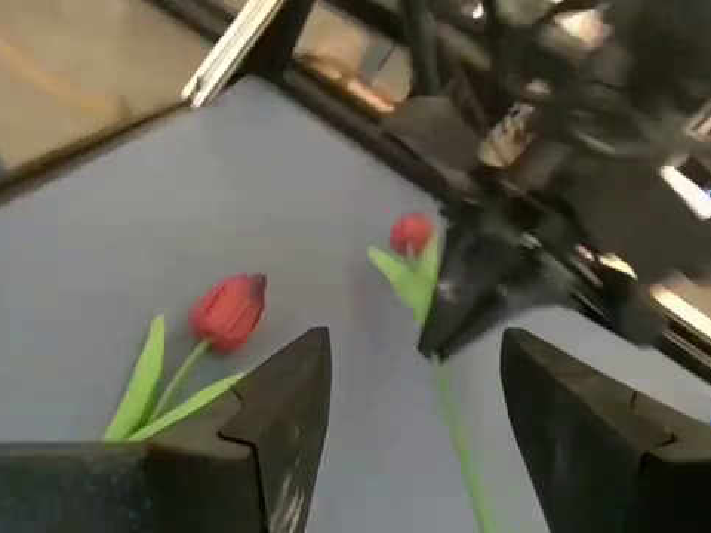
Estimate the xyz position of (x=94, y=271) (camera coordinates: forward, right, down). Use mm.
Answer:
(273, -147, 3)

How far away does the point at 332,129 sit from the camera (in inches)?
20.62

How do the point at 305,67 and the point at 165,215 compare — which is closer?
the point at 165,215

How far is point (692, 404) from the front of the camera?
47.4 centimetres

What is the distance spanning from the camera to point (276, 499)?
6.7cm

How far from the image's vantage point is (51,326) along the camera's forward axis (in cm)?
24.1

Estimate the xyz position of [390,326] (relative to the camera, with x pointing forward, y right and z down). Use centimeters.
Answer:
(35.4, 2.6, 4.4)

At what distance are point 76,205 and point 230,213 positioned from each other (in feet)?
0.326

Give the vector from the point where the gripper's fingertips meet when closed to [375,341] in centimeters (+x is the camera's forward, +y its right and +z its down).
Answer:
(22.8, 0.0, 3.3)

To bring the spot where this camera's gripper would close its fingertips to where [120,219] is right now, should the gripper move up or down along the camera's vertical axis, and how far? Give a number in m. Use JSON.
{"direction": "up", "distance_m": 0.049}

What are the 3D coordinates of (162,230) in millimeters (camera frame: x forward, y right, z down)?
(317, -126, -24)

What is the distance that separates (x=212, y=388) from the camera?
0.796 feet

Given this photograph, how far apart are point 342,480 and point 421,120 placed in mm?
186

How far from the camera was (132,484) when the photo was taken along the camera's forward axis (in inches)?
1.36

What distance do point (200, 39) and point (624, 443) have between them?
0.559 m

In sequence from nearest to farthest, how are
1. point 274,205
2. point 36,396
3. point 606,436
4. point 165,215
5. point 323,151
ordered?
point 606,436
point 36,396
point 165,215
point 274,205
point 323,151

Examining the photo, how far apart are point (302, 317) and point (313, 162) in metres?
0.195

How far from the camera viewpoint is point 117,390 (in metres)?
0.234

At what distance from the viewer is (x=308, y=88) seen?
1.703ft

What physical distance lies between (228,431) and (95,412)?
19.6cm

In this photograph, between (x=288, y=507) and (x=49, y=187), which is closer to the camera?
(x=288, y=507)

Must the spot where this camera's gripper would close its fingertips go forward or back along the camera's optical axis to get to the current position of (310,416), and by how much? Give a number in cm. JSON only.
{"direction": "back", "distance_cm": 2.5}

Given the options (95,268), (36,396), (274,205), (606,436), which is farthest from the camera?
(274,205)

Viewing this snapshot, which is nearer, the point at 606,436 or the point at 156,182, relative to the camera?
the point at 606,436

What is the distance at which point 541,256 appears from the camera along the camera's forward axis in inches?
9.11

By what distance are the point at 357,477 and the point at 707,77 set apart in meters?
0.244

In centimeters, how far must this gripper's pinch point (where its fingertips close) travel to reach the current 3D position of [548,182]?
14.4
